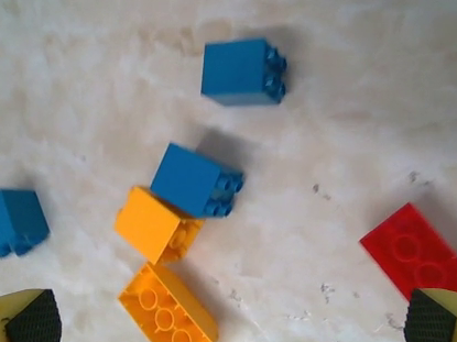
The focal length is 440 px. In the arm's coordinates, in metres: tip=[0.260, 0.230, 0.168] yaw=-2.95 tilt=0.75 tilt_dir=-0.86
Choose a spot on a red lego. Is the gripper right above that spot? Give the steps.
Red lego: at (413, 255)
Going straight down, the gripper lands at: (356, 260)
Error right in the image ≈ 0.029 m
Error up in the image ≈ 0.004 m
Image right, in the arm's axes = (cos(yaw), sin(yaw)) = (cos(-2.95), sin(-2.95)) = (-0.982, -0.190)
Image up, in the arm's axes = (-sin(yaw), cos(yaw)) = (0.190, -0.982)
Move = error right × image right + error up × image up = 0.029 × (-0.982, -0.190) + 0.004 × (0.190, -0.982) = (-0.028, -0.009) m
Goal = tip + move = (0.260, 0.230) + (-0.028, -0.009) = (0.232, 0.221) m
Length of the move = √((-0.028)² + (-0.009)²) = 0.029 m
Lined up (within 0.02 m)? 0.029 ≥ 0.02, so no
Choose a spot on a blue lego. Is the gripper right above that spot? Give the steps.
Blue lego: at (200, 186)
Going straight down, the gripper lands at: (356, 260)
Error right in the image ≈ -0.078 m
Error up in the image ≈ 0.042 m
Image right, in the arm's axes = (cos(yaw), sin(yaw)) = (cos(-2.95), sin(-2.95)) = (-0.982, -0.190)
Image up, in the arm's axes = (-sin(yaw), cos(yaw)) = (0.190, -0.982)
Move = error right × image right + error up × image up = -0.078 × (-0.982, -0.190) + 0.042 × (0.190, -0.982) = (0.085, -0.026) m
Goal = tip + move = (0.260, 0.230) + (0.085, -0.026) = (0.345, 0.204) m
Length of the move = √(0.085² + (-0.026)²) = 0.089 m
Lined up (within 0.02 m)? 0.089 ≥ 0.02, so no
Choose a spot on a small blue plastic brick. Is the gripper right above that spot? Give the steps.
Small blue plastic brick: at (242, 70)
Going straight down, the gripper lands at: (356, 260)
Error right in the image ≈ -0.051 m
Error up in the image ≈ 0.105 m
Image right, in the arm's axes = (cos(yaw), sin(yaw)) = (cos(-2.95), sin(-2.95)) = (-0.982, -0.190)
Image up, in the arm's axes = (-sin(yaw), cos(yaw)) = (0.190, -0.982)
Move = error right × image right + error up × image up = -0.051 × (-0.982, -0.190) + 0.105 × (0.190, -0.982) = (0.070, -0.093) m
Goal = tip + move = (0.260, 0.230) + (0.070, -0.093) = (0.330, 0.137) m
Length of the move = √(0.070² + (-0.093)²) = 0.116 m
Lined up (within 0.02 m)? 0.116 ≥ 0.02, so no
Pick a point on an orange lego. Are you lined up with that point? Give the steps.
Orange lego: at (181, 329)
Going straight down, the gripper lands at: (356, 260)
Error right in the image ≈ -0.098 m
Error up in the image ≈ -0.039 m
Image right, in the arm's axes = (cos(yaw), sin(yaw)) = (cos(-2.95), sin(-2.95)) = (-0.982, -0.190)
Image up, in the arm's axes = (-sin(yaw), cos(yaw)) = (0.190, -0.982)
Move = error right × image right + error up × image up = -0.098 × (-0.982, -0.190) + (-0.039) × (0.190, -0.982) = (0.089, 0.057) m
Goal = tip + move = (0.260, 0.230) + (0.089, 0.057) = (0.349, 0.287) m
Length of the move = √(0.089² + 0.057²) = 0.106 m
Lined up (within 0.02 m)? 0.106 ≥ 0.02, so no
